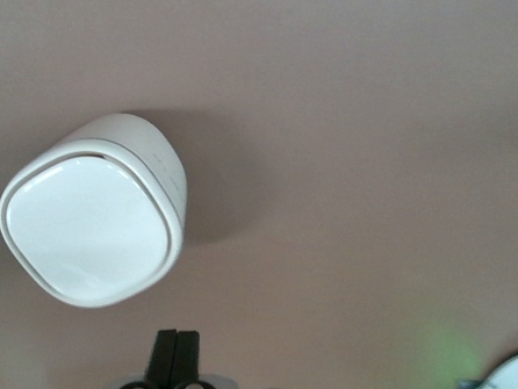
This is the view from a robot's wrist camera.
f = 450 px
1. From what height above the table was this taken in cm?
42.8cm
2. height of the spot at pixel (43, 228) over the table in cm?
14.0cm
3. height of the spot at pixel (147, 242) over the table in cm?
13.8cm
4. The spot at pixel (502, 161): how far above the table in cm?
0.0cm
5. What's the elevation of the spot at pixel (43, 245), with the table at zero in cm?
14.0cm
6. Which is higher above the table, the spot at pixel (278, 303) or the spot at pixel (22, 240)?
The spot at pixel (22, 240)
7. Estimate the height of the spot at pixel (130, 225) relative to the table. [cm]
13.8cm
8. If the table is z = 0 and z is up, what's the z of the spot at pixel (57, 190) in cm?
13.9cm
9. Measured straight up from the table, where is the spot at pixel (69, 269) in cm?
14.0cm
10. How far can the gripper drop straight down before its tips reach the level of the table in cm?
30.5cm
